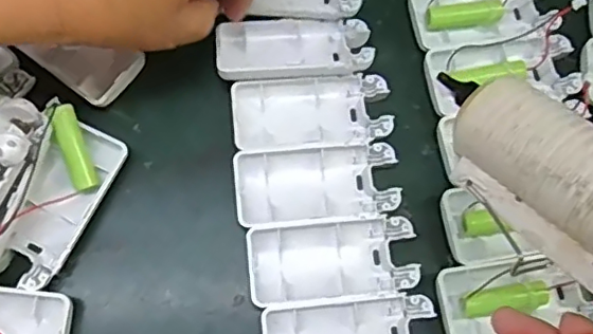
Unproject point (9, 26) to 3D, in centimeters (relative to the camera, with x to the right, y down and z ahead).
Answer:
(-12.8, -6.3, 27.2)

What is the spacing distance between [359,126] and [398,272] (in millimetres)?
92

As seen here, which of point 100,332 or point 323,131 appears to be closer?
point 100,332

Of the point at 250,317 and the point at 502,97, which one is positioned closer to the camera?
the point at 502,97

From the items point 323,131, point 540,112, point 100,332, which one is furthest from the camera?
point 323,131

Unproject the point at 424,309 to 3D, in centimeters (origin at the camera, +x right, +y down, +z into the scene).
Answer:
(7.1, 7.9, 33.8)

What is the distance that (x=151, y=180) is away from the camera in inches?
14.34

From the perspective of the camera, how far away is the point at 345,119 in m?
0.378

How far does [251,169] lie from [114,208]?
0.274 ft

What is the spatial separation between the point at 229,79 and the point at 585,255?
0.734 ft

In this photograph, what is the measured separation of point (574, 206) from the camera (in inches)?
8.34

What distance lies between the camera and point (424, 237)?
361 mm

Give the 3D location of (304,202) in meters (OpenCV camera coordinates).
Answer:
(0.005, 0.021, 0.364)

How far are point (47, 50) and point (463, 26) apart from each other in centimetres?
26.2

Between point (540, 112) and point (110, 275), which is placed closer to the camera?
point (540, 112)

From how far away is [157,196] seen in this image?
0.360 meters

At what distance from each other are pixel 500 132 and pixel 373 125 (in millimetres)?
141

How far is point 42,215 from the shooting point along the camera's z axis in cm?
35.8

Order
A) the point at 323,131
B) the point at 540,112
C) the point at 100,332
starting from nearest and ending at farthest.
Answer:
1. the point at 540,112
2. the point at 100,332
3. the point at 323,131

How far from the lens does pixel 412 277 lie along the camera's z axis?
343 mm

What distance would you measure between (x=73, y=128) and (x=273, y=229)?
0.129m

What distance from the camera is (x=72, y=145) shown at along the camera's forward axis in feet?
1.137

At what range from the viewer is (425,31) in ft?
1.280
